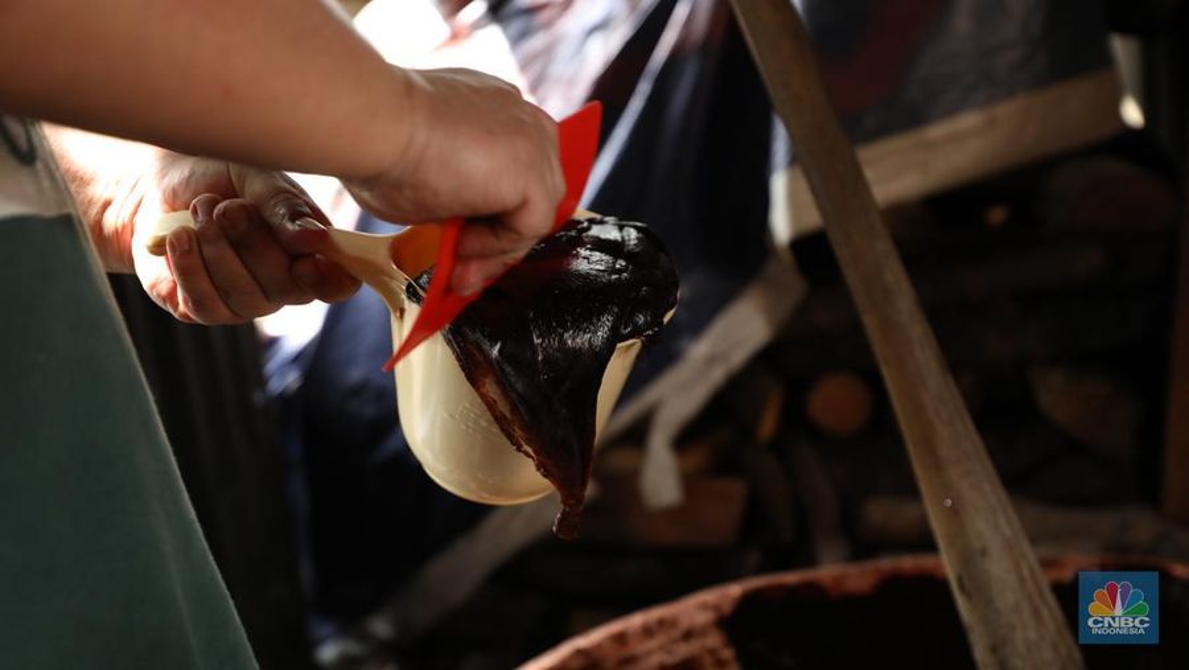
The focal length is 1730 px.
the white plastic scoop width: 15 centimeters.
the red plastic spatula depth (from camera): 79 centimeters.
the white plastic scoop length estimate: 25 centimeters.
